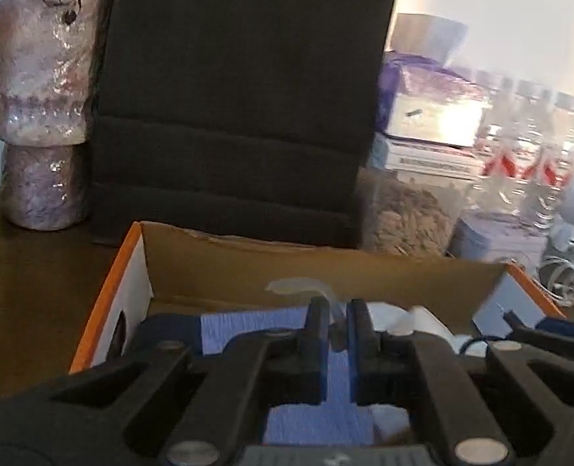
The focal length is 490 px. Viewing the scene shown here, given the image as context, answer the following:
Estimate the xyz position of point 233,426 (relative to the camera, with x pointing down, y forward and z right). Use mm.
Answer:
(28, 68, -8)

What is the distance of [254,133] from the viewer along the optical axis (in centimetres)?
44.8

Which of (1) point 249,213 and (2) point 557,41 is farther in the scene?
(2) point 557,41

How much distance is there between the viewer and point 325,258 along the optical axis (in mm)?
395

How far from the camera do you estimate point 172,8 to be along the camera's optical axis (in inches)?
15.54

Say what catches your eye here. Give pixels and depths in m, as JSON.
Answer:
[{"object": "black paper bag", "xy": [244, 72], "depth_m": 0.424}, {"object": "open cardboard box", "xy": [317, 261], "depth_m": 0.396}]

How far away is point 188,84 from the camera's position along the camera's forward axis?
0.42 meters

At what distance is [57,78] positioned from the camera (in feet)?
1.30

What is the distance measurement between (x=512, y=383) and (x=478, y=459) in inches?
0.96

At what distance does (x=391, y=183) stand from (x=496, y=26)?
257mm

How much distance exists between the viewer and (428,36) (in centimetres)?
44.5

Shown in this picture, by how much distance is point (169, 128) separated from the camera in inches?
17.28

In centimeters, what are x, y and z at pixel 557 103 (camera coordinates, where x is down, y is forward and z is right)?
(-16.6, 55.8, 35.3)

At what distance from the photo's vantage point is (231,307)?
16.11 inches

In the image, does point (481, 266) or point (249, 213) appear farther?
point (249, 213)

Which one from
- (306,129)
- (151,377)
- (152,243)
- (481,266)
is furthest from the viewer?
(306,129)

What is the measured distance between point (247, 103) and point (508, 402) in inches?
15.51

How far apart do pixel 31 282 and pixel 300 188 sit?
267mm
